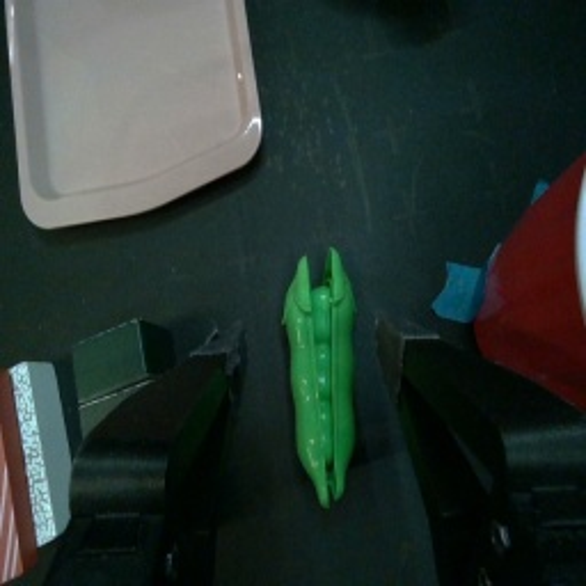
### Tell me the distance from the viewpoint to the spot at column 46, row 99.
24.3 centimeters

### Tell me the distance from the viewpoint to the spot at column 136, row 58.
24.2 centimeters

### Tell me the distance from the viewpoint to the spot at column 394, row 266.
20.8 centimeters

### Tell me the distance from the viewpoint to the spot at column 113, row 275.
22.0 centimeters

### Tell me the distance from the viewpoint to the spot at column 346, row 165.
21.9 centimeters

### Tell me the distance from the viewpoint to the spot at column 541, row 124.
21.4 centimeters

